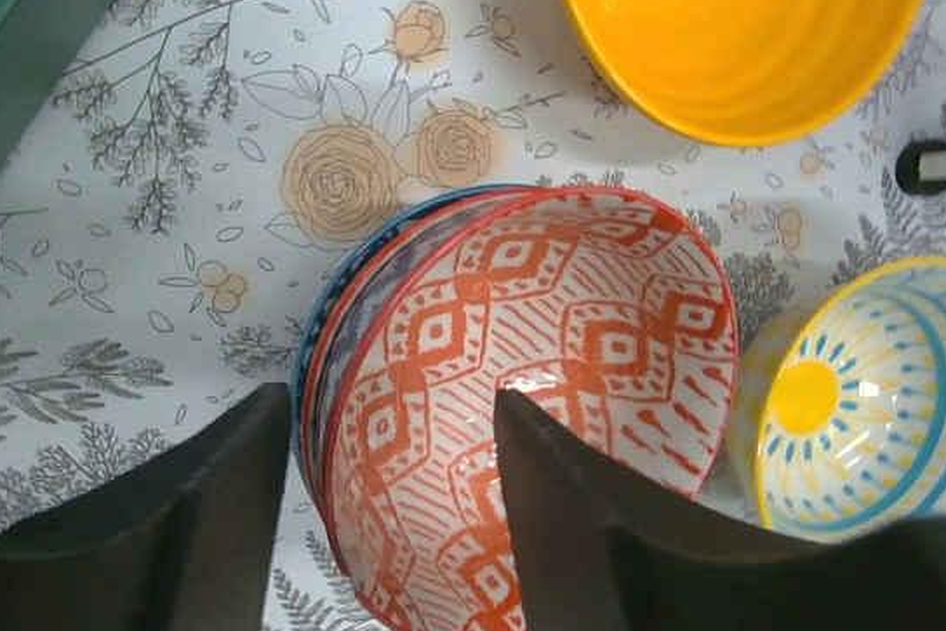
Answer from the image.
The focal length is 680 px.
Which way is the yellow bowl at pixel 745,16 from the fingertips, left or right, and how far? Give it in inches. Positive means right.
4.7

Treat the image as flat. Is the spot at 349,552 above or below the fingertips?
below

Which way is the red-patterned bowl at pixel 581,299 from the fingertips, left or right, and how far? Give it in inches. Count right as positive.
2.2

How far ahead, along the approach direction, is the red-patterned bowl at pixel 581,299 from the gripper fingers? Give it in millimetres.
50

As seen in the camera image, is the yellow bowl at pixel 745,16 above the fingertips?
yes

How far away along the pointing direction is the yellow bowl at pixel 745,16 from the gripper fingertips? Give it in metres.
0.146

